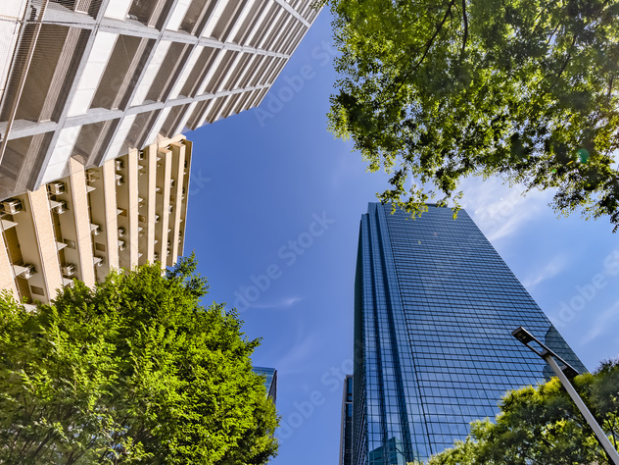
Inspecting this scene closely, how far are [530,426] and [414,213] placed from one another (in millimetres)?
9661

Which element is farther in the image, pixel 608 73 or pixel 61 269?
pixel 61 269

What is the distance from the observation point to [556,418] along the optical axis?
11.0m

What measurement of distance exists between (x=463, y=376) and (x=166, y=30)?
182 feet

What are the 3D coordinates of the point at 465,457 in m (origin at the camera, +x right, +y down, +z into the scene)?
(6.43, 9.15, 12.60)

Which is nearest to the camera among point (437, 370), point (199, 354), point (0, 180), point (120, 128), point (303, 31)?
point (199, 354)

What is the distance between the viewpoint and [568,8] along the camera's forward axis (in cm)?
657

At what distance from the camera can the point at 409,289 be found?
7119 centimetres

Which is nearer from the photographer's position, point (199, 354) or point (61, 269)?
point (199, 354)

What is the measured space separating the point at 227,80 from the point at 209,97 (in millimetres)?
2311

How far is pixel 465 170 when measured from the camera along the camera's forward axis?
8.44m

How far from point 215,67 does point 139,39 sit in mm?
6976

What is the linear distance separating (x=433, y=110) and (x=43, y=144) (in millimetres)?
11810

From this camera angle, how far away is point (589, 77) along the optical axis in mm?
6733

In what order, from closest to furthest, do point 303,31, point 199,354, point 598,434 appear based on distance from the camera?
point 598,434
point 199,354
point 303,31

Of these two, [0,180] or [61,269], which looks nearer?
[0,180]

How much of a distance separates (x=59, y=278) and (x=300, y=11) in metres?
25.2

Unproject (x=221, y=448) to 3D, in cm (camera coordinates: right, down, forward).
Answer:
(-225, 601, 975)

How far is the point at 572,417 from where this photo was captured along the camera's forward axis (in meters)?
10.7

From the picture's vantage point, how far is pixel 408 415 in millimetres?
46738

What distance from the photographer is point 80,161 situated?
15.9 metres

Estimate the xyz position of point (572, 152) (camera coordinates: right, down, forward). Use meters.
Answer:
(6.13, -1.82, 7.42)

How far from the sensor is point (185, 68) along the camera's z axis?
17.6 metres
